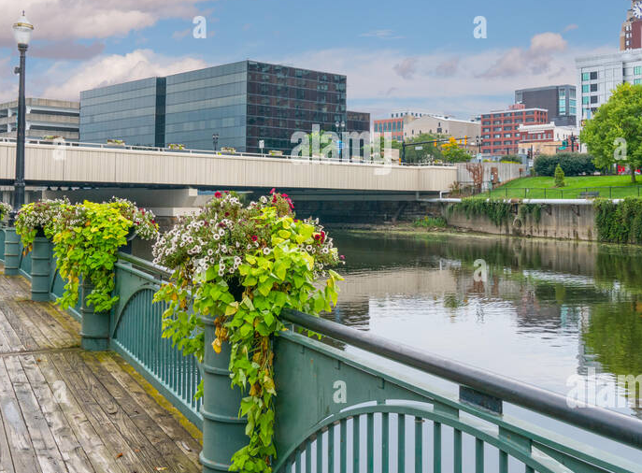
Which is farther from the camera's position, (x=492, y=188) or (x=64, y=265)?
(x=492, y=188)

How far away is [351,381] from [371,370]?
0.24 metres

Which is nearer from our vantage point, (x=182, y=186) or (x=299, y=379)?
(x=299, y=379)

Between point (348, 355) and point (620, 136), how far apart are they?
65.3 meters

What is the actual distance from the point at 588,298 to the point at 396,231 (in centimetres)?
4336

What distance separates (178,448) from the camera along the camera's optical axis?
536 centimetres

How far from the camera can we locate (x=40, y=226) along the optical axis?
11691mm

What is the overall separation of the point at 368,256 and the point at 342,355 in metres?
39.4

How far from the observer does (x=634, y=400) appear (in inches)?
484

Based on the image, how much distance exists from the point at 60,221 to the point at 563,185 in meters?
63.9

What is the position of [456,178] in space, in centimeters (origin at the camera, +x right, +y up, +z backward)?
(1415, 613, -7408)

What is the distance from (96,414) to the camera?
20.1ft

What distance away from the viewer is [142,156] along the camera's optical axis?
5567 centimetres

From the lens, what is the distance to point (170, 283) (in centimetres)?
514

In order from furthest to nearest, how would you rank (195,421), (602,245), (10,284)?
(602,245) → (10,284) → (195,421)

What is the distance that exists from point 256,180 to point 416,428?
58743mm

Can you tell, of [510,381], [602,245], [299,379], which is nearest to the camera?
[510,381]

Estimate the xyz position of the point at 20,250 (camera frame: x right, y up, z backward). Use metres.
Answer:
(-6.43, -0.27, -15.55)

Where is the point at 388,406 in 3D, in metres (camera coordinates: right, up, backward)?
(0.31, -0.77, -3.30)

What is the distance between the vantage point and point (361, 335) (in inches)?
143

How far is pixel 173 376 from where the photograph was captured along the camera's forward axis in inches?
248

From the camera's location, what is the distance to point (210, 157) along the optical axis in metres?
59.3

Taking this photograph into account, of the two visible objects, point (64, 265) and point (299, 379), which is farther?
point (64, 265)
